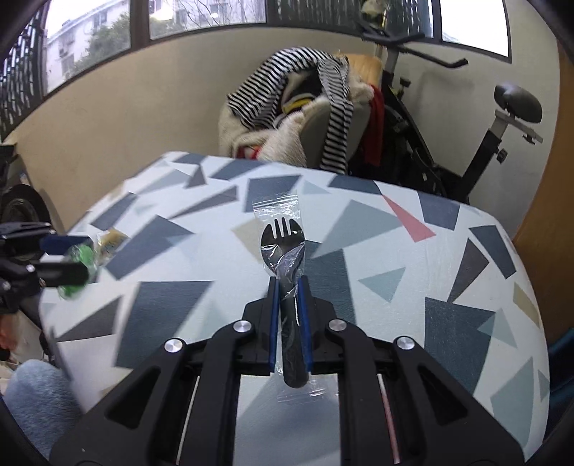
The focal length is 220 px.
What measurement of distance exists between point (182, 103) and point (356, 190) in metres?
0.96

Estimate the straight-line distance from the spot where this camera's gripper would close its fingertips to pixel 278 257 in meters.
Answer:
0.02

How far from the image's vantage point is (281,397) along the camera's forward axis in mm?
148

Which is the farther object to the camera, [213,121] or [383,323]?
[213,121]

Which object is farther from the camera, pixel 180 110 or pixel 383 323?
pixel 180 110

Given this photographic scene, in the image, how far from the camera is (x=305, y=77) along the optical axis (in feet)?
2.05

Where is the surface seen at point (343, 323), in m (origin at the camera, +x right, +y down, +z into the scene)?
(0.022, 0.037, 0.079)

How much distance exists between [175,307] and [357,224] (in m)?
0.27

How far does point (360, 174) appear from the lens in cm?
85.4

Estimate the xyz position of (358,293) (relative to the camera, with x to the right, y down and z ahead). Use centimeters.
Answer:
(7.9, 7.1, 22.9)

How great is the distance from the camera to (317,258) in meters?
0.27

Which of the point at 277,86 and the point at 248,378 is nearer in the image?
the point at 248,378

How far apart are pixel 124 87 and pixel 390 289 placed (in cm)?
125.2

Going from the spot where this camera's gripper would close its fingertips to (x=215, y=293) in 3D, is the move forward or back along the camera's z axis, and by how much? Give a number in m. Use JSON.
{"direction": "forward", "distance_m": 0.109}

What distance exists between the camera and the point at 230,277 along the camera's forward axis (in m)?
0.26

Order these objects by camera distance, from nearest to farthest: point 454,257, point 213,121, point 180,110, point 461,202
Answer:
point 454,257
point 461,202
point 180,110
point 213,121

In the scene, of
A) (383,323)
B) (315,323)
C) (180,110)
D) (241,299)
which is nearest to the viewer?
(315,323)

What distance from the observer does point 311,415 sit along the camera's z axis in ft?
0.44

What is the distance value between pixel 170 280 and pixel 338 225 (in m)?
0.25

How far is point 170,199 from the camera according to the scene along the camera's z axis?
0.41m

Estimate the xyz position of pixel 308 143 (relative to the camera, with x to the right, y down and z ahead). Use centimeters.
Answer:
(5.9, -24.5, 59.2)

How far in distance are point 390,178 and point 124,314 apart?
103.7 cm

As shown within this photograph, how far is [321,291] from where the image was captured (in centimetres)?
23.5

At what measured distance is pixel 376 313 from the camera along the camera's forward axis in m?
0.21

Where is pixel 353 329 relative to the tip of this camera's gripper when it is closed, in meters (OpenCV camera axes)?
(0.024, 0.002, -0.053)

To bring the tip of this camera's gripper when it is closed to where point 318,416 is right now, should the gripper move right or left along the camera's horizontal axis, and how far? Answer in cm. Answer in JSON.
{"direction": "right", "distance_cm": 2.4}

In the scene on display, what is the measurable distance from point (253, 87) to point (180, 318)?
34.51 inches
